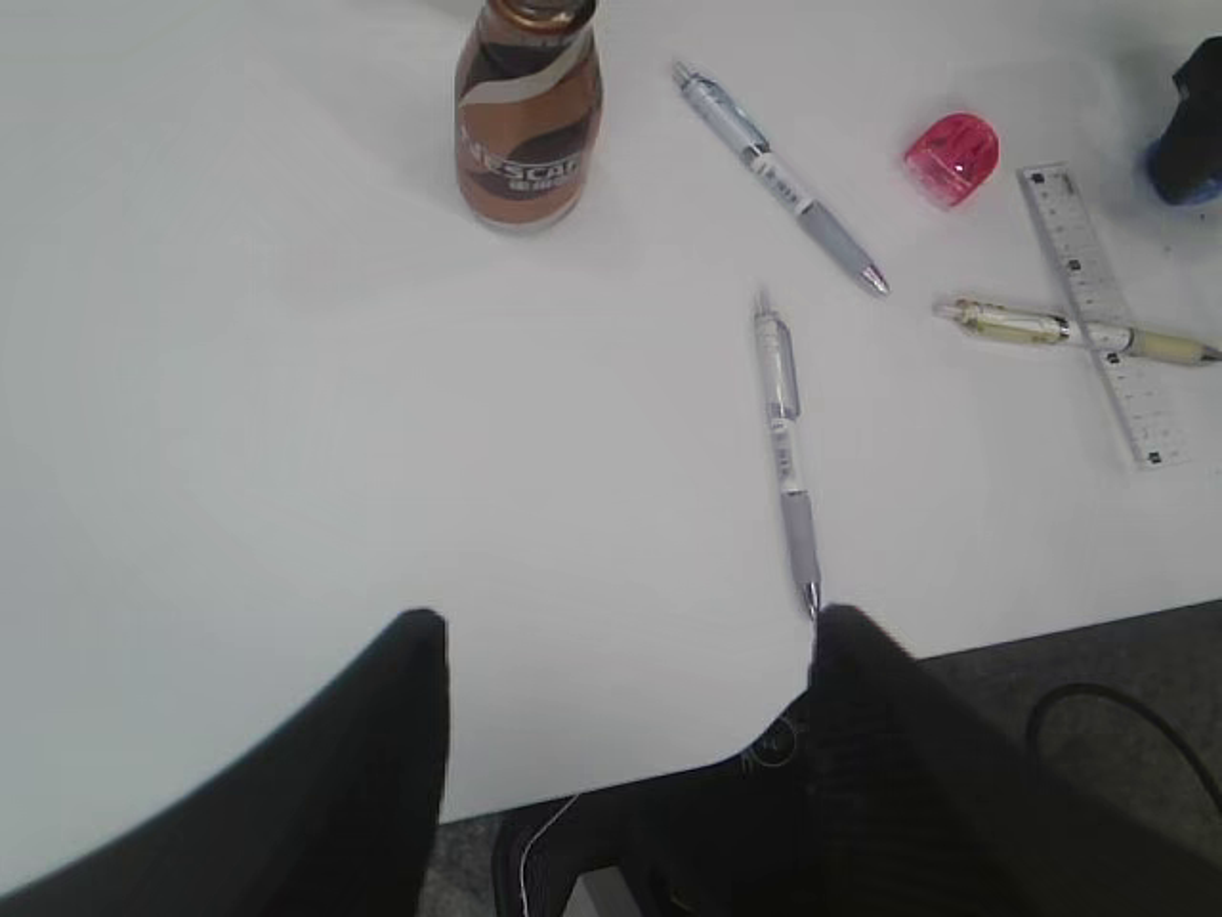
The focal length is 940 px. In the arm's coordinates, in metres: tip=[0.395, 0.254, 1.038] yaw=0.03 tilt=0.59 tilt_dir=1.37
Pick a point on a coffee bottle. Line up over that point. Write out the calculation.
Coffee bottle: pixel (527, 85)
Spot straight below the gripper: (515, 639)
Error right in the image ~ -0.007 m
Error up in the image ~ 0.186 m
Image right, in the arm's axes = (cos(yaw), sin(yaw)) = (cos(0.03), sin(0.03)) = (1.000, 0.030)
Image up, in the arm's axes = (-sin(yaw), cos(yaw)) = (-0.030, 1.000)
Move = error right * image right + error up * image up = -0.007 * (1.000, 0.030) + 0.186 * (-0.030, 1.000) = (-0.013, 0.186) m
New position = tip + move = (0.395, 0.254) + (-0.013, 0.186) = (0.382, 0.440) m
Distance to move = sqrt((-0.013)**2 + 0.186**2) = 0.186 m
Already lined up (within 0.02 m)? 0.186 >= 0.02, so no
